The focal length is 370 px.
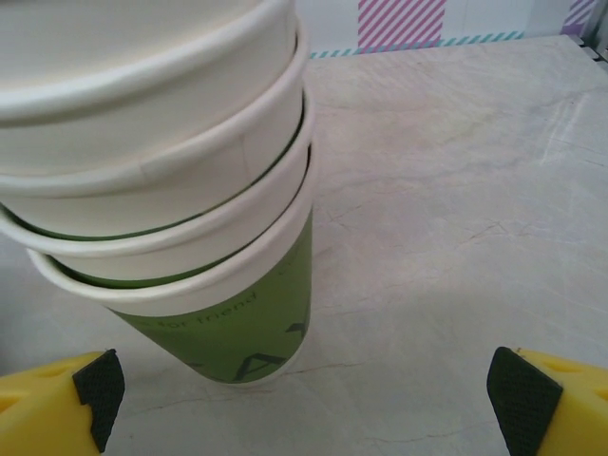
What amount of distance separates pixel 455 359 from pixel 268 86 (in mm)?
157

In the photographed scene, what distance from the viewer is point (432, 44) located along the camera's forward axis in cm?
40.3

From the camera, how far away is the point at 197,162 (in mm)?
65

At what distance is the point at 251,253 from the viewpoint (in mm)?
89

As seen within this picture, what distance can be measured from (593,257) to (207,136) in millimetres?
226

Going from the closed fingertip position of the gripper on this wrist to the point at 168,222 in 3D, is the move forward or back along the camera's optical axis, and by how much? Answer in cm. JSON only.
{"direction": "back", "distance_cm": 2.2}

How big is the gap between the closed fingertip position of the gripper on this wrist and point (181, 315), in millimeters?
34

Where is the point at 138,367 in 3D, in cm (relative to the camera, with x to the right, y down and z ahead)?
(-8.1, 6.9, 18.6)

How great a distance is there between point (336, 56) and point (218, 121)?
1.290 ft

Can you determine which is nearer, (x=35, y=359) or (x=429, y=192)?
(x=35, y=359)

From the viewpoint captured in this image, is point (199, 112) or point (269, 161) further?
point (269, 161)

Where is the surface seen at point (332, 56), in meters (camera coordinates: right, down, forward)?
(0.037, -0.192, 0.412)

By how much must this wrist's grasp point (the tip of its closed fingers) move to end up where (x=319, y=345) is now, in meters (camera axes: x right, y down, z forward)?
(0.008, 0.022, 0.092)

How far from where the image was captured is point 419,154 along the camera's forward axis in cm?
26.9

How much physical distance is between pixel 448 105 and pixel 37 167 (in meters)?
0.31

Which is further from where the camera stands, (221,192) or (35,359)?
(35,359)

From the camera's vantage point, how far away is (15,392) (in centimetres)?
7.0

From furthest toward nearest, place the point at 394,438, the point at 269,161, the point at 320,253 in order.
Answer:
the point at 320,253
the point at 394,438
the point at 269,161

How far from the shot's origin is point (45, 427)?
2.63 inches

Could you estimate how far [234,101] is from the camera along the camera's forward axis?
2.51 inches

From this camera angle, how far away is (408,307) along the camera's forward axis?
19.3 centimetres

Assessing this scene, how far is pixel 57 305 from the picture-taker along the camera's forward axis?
8.47 inches

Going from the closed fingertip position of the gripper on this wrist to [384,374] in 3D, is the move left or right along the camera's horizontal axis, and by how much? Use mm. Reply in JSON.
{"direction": "right", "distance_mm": 38}

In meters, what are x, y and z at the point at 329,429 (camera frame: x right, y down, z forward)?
(0.013, 0.086, 0.160)

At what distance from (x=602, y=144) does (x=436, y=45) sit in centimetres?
21.2

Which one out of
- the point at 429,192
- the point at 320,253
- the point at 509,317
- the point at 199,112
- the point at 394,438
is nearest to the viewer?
the point at 199,112

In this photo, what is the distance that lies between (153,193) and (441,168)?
23.3cm
